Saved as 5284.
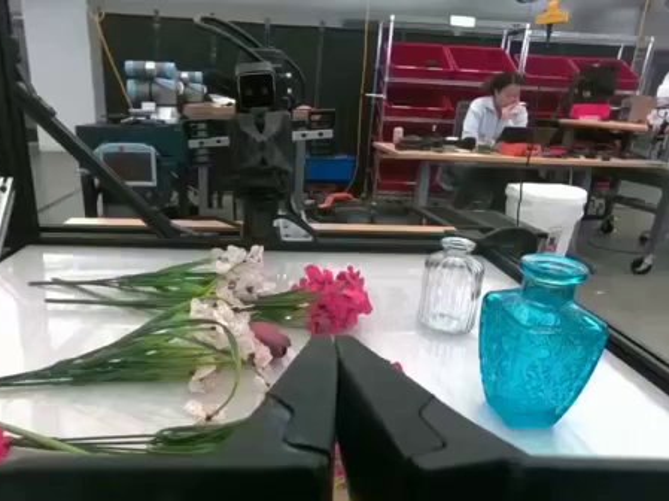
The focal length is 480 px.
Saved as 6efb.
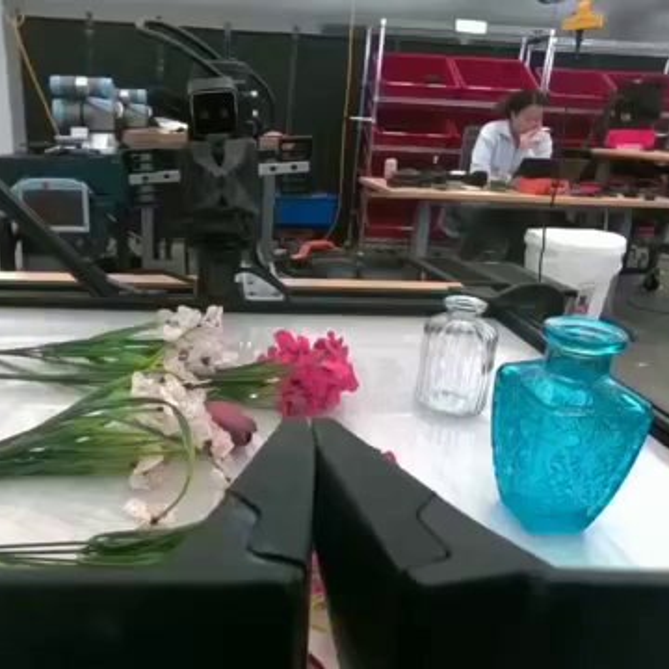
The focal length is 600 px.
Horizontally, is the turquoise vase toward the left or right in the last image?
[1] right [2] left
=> 1
